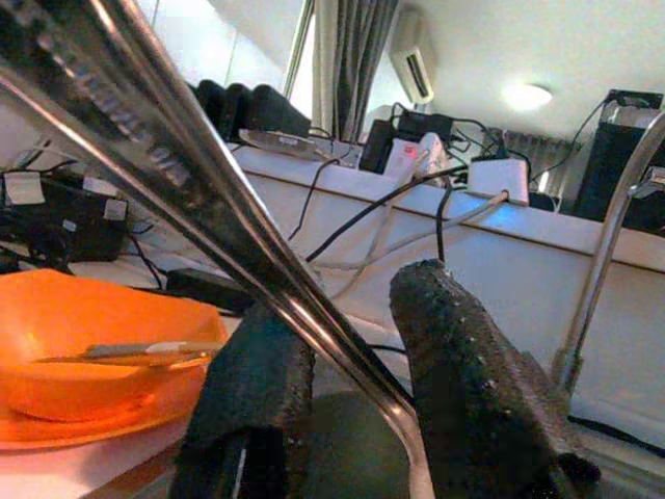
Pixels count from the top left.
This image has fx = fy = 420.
depth of the point at (446, 167) (cm) = 56.0
measured distance the point at (42, 248) to the point at (446, 167) (cm) = 57.7
Distance (the point at (276, 146), the point at (619, 265)) (cm) = 43.8
viewer distance to the point at (444, 157) (cm) = 55.8
more distant of the point at (619, 265) / the point at (61, 191) = point at (61, 191)
depth of the point at (276, 146) (cm) = 56.6
